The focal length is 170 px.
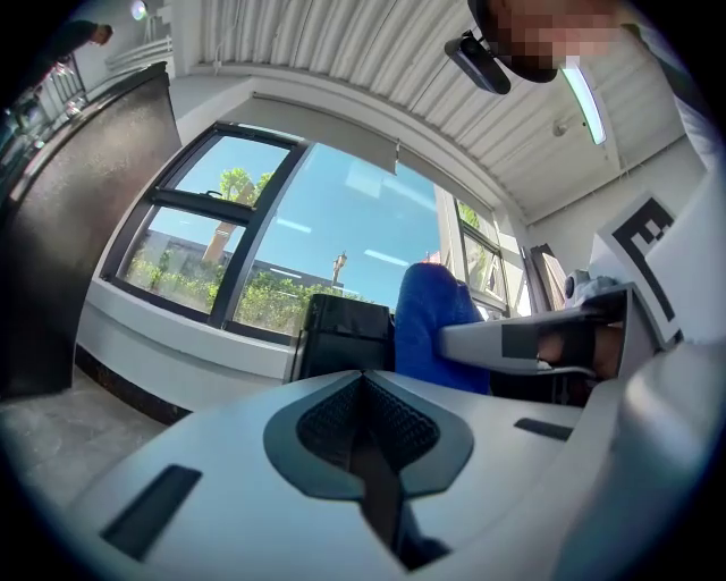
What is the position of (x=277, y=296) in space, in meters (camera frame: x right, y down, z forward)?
(-0.497, 0.061, 0.956)

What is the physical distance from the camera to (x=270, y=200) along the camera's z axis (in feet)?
3.062

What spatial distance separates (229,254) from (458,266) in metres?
1.843

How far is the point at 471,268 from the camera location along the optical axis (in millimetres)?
1873

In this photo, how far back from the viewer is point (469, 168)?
70.94 inches

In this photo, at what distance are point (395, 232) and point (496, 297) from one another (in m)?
1.420

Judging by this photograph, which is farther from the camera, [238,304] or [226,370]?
[238,304]

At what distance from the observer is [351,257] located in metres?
1.268

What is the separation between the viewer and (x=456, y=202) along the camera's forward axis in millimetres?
1792

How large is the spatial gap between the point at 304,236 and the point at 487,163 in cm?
273.8

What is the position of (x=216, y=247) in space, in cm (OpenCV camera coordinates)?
(-87.4, -23.3, 83.8)

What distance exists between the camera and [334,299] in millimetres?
133

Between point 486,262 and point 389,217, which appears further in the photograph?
point 486,262

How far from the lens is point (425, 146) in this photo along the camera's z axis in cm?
162.8

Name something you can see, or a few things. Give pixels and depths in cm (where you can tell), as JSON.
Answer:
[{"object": "fridge", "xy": [342, 330], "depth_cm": 12.8}, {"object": "cloth", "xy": [430, 323]}]

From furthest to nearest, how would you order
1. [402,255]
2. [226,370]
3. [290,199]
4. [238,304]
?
1. [402,255]
2. [290,199]
3. [238,304]
4. [226,370]

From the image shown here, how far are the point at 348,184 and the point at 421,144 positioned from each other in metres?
1.083

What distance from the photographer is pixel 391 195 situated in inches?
67.49
